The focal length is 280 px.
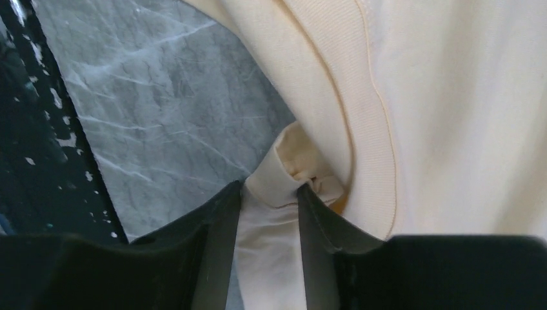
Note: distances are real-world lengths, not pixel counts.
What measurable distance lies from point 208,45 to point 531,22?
0.140 metres

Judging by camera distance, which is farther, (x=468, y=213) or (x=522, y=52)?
(x=468, y=213)

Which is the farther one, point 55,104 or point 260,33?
point 55,104

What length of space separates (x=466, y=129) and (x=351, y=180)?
63mm

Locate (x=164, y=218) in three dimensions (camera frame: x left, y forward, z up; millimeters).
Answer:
(67, 164, -38)

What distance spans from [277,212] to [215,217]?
2.47 inches

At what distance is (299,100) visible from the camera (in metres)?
0.120

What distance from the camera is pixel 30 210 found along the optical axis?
6.27 inches

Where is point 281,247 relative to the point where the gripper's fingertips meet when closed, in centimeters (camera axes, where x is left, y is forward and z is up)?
(-0.7, 1.7, -3.7)

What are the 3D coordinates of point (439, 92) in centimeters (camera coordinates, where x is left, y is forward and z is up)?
(-7.5, 13.0, 2.9)

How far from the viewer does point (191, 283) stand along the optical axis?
0.223ft

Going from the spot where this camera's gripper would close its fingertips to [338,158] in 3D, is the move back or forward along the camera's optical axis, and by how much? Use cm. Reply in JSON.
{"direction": "back", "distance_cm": 2.0}

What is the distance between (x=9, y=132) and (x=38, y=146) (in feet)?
0.044

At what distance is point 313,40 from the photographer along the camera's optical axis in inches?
4.43

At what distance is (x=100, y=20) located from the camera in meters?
0.120

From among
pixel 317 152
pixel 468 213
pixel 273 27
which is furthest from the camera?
pixel 468 213

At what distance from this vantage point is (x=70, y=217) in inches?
6.39

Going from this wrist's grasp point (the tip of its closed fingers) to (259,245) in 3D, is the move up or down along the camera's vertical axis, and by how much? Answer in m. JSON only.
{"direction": "down", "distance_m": 0.036}

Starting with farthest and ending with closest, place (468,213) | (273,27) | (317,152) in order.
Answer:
(468,213) > (317,152) > (273,27)

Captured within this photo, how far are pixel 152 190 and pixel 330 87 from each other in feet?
0.364

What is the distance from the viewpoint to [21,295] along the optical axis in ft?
0.096

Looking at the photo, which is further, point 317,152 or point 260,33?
point 317,152

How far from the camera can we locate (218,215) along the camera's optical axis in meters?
0.097

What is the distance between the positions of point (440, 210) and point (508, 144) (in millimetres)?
47

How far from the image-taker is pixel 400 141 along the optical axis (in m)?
0.141

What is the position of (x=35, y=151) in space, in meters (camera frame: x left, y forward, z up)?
(0.127, 0.145, 0.001)

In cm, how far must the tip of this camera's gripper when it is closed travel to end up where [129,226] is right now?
8.9
